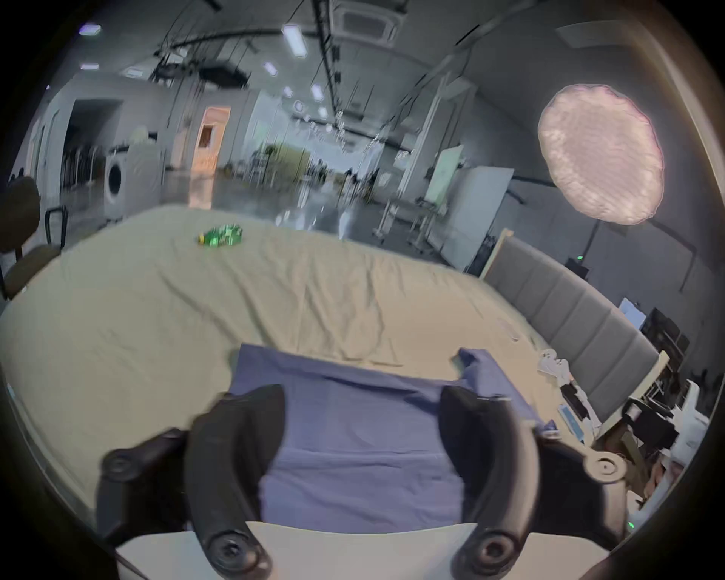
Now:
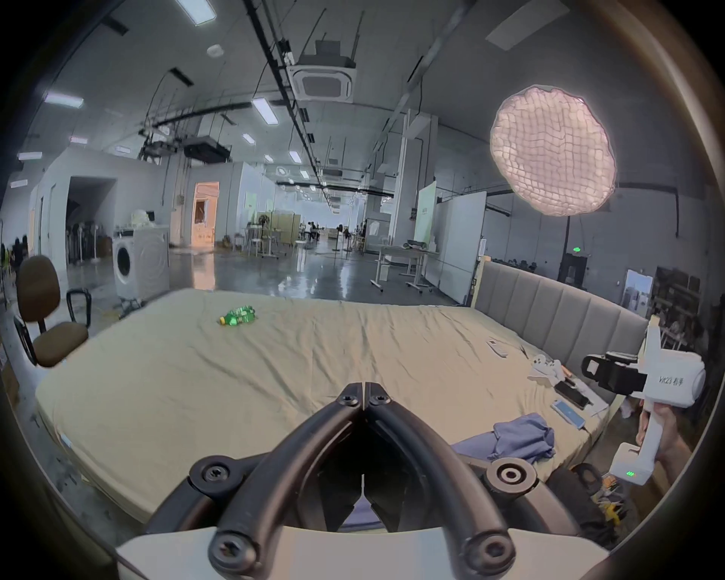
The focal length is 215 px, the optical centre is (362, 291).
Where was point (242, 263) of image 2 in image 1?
[242, 191]
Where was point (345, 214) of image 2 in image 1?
[356, 160]
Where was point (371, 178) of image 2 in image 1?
[391, 130]
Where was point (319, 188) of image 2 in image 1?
[335, 130]
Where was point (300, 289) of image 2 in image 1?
[297, 224]
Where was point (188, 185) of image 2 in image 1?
[197, 109]
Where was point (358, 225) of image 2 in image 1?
[368, 174]
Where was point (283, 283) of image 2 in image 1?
[281, 216]
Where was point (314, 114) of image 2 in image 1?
[346, 54]
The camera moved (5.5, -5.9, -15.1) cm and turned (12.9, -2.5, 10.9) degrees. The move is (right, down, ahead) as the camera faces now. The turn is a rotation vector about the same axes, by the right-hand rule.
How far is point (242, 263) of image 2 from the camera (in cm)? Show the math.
In image 1: (242, 191)
Lens distortion: too large to triangulate
Estimated depth ≈ 445.8 cm
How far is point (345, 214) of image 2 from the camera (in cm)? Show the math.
In image 1: (356, 160)
Lens distortion: too large to triangulate
Estimated depth ≈ 747.6 cm
